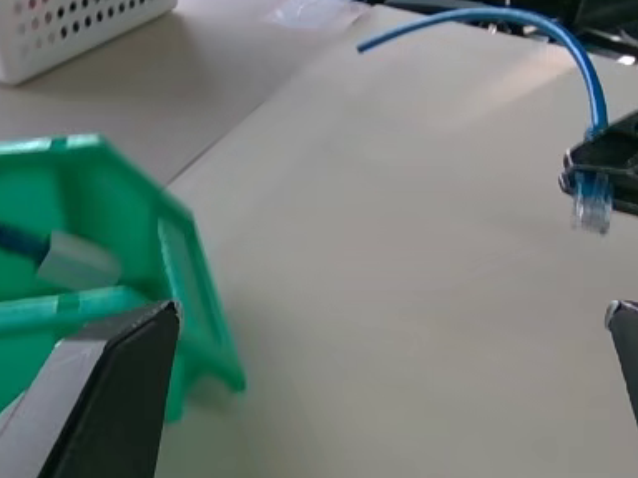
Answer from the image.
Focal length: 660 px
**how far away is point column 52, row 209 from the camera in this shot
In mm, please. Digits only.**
280

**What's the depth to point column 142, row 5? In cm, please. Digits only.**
58.8

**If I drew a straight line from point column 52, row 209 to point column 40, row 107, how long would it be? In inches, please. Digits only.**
8.5

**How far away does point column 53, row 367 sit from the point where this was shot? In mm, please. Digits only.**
75

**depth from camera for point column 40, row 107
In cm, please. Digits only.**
46.5

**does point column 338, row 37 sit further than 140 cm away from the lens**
nope

